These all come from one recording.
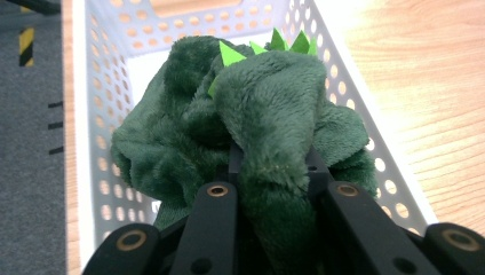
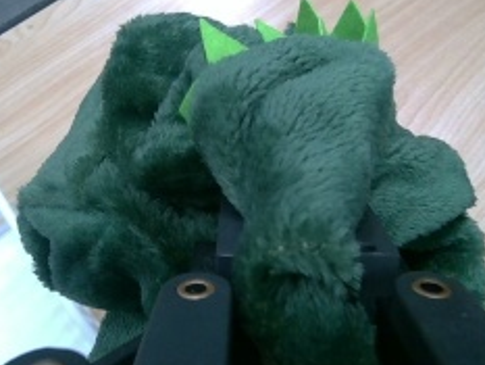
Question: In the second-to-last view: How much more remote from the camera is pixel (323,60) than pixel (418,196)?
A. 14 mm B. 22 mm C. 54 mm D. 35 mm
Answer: C

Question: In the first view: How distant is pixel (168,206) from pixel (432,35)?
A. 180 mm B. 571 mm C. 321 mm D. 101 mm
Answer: C

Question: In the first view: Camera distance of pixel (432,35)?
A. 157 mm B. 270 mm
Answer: B

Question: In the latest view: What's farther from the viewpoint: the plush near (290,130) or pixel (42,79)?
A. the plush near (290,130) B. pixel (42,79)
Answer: B

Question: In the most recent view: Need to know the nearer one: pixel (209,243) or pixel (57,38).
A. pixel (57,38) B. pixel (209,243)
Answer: B

